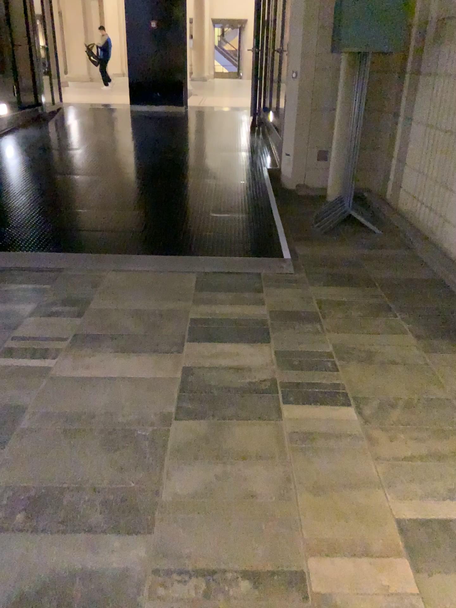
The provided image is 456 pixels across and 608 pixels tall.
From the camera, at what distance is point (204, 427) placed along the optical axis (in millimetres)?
2027

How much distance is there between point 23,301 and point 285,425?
182cm

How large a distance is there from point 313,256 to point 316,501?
242 cm

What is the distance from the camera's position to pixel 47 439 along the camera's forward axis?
1.94 metres

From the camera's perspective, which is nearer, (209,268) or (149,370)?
(149,370)

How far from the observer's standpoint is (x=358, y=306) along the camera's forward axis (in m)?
3.05

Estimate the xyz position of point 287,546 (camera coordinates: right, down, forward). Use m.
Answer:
(0.18, 0.75, 1.53)

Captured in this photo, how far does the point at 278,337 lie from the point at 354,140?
277 centimetres

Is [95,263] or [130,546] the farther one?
[95,263]

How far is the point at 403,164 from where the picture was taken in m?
4.79

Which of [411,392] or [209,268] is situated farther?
[209,268]

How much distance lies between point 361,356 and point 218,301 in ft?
3.11

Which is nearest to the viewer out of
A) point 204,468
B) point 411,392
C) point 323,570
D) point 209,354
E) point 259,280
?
point 323,570

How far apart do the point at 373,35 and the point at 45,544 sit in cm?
404

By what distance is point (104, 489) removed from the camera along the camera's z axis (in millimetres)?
1716

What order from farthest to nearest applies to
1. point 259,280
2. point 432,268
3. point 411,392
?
point 432,268 → point 259,280 → point 411,392

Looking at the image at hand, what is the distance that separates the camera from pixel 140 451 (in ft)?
6.21

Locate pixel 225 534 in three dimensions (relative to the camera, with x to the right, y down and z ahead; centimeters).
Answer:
(0, 73, 156)

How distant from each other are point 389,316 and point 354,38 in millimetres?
2367

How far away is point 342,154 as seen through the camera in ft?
15.4

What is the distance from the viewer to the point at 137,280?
335 centimetres

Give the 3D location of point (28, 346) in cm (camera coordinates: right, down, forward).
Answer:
(-100, 25, 255)

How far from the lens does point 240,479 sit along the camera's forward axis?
1770 mm
